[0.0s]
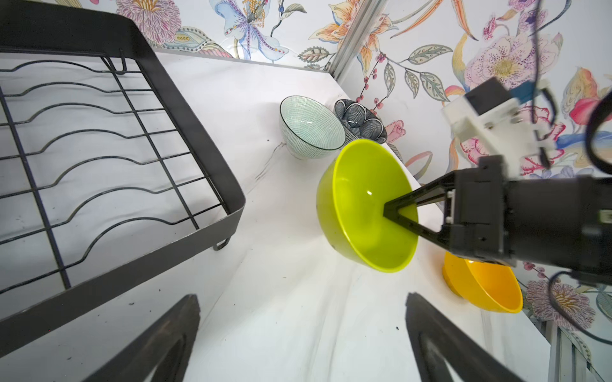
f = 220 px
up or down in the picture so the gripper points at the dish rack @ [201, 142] up
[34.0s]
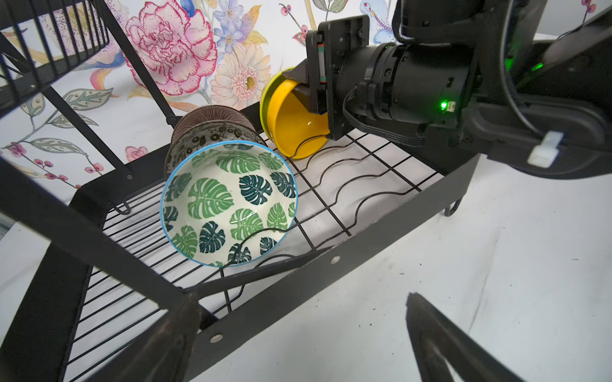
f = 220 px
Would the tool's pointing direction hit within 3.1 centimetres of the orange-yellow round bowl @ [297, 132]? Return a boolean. true
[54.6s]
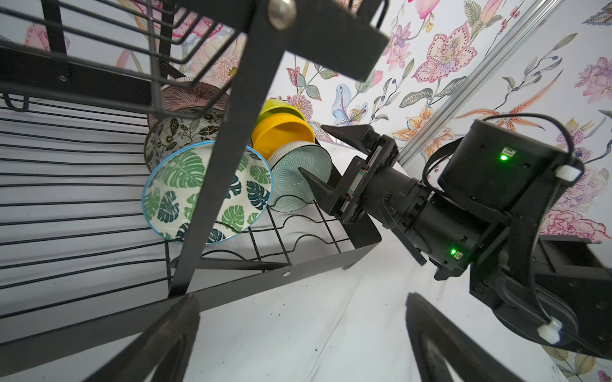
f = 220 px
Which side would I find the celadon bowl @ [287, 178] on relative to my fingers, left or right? left
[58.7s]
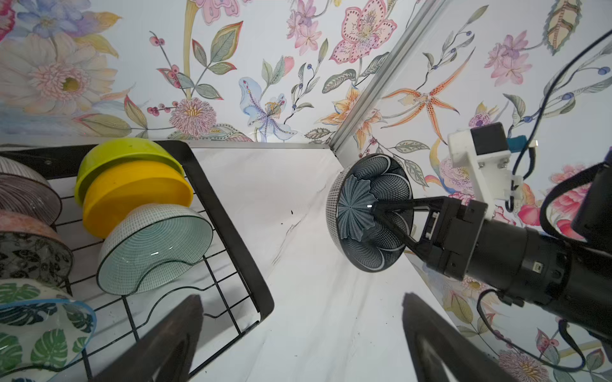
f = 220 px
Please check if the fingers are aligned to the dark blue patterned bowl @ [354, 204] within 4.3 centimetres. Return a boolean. false
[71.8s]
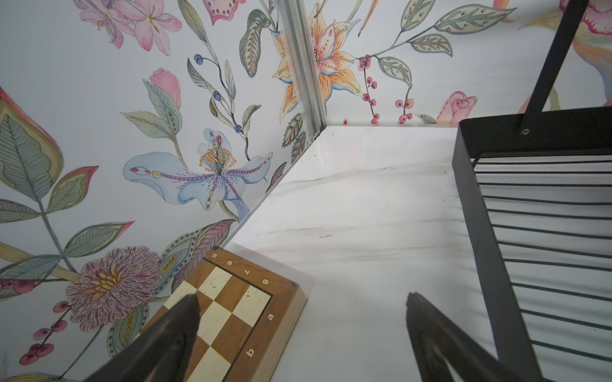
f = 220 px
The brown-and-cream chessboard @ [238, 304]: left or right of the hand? left
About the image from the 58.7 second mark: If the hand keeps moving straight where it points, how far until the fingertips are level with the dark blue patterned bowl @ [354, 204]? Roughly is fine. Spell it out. sixteen centimetres
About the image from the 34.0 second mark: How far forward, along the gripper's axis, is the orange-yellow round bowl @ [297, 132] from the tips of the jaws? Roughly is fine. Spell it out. twenty-five centimetres
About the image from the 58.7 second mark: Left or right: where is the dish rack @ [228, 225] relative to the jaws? left
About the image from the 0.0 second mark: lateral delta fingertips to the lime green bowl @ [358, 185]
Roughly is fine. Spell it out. seven centimetres right
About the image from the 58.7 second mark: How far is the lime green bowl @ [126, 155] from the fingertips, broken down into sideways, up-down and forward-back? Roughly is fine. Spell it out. nineteen centimetres left; one centimetre up; seventeen centimetres forward
